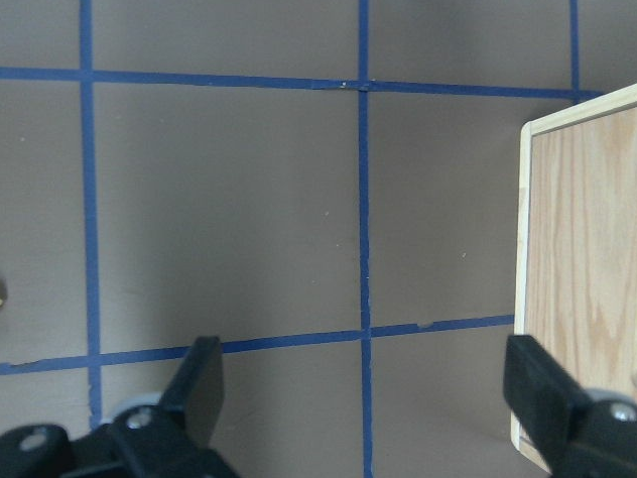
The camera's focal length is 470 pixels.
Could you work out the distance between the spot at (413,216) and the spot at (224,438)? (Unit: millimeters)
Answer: That's roughly 271 mm.
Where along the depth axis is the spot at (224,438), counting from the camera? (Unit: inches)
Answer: Maybe 16.8 in.
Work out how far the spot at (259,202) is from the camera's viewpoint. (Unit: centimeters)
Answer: Roughly 42.9 cm from the viewpoint.
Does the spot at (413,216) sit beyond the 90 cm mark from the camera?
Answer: no
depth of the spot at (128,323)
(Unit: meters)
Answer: I'd estimate 0.408 m.
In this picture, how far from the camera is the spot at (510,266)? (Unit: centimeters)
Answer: Maybe 48.5 cm.
